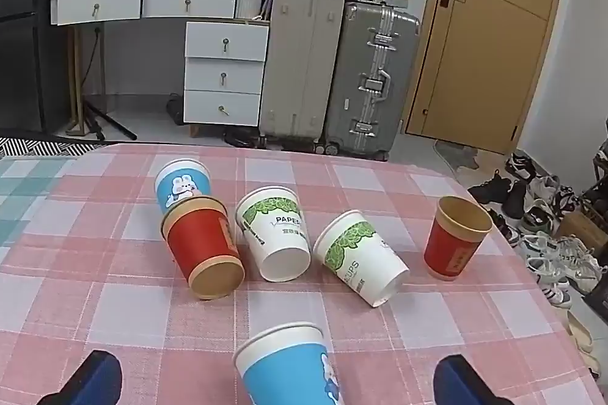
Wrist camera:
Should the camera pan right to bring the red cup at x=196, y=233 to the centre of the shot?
No.

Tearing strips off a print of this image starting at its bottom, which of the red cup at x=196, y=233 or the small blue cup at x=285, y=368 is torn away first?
The small blue cup.

